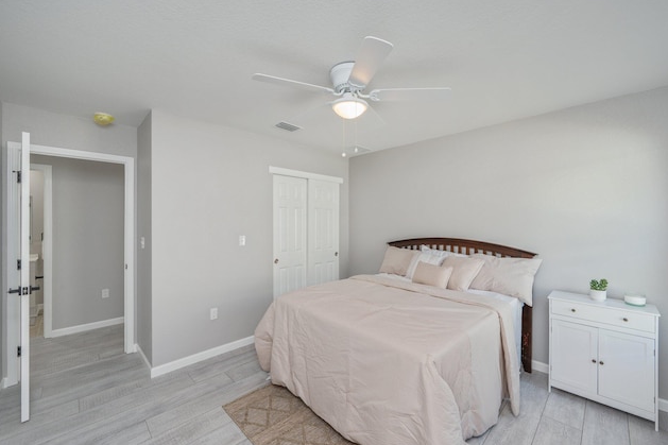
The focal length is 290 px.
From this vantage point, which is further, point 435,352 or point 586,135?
point 586,135

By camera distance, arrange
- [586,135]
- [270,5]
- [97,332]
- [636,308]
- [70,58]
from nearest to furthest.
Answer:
[270,5]
[70,58]
[636,308]
[586,135]
[97,332]

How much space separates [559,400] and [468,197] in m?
2.07

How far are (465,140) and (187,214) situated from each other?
3.22 metres

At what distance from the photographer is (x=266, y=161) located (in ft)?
11.9

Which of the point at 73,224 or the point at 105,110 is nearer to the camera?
the point at 105,110

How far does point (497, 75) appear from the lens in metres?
2.11

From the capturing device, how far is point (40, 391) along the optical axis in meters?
2.49

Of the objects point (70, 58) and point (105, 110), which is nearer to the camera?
point (70, 58)

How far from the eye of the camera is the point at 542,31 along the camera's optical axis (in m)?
1.61

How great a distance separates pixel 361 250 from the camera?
466cm

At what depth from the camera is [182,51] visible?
1802 millimetres

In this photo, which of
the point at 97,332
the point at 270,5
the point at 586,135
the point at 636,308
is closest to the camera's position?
the point at 270,5

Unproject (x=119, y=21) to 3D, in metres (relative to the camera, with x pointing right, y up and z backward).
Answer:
(-1.14, 1.07, -1.54)

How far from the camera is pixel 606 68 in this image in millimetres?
2028

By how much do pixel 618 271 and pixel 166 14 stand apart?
12.4 ft

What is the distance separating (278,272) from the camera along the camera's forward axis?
12.4 feet

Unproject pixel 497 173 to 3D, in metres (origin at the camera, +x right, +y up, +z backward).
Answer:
(1.81, 0.54, -3.22)

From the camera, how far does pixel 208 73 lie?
208 cm

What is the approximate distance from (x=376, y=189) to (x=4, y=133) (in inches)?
159

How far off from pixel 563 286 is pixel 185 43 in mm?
3649

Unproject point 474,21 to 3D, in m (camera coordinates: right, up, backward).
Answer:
(0.74, 1.06, -1.54)

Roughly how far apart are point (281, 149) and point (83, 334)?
3.54m
